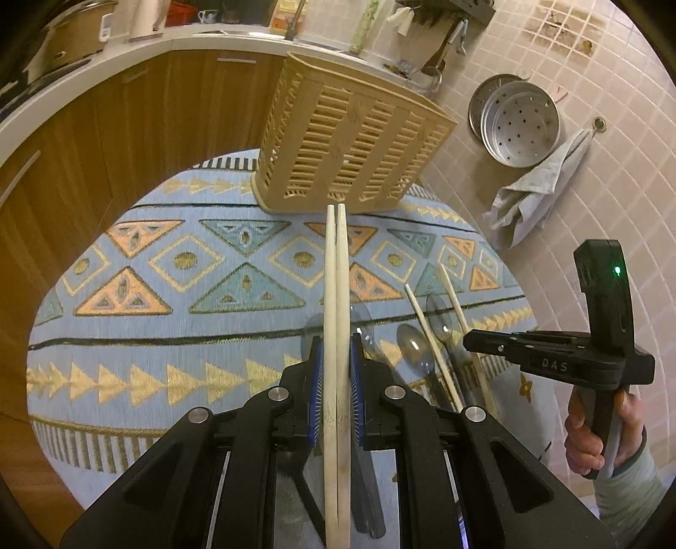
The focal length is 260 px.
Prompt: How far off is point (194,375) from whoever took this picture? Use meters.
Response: 0.141 meters

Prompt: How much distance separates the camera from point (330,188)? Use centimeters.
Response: 24.5 centimeters

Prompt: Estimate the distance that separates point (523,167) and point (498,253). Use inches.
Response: 10.0 inches

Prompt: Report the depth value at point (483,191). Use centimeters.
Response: 66.8 centimeters

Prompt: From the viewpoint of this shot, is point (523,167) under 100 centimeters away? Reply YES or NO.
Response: YES

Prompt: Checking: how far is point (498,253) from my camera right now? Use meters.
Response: 0.626 meters

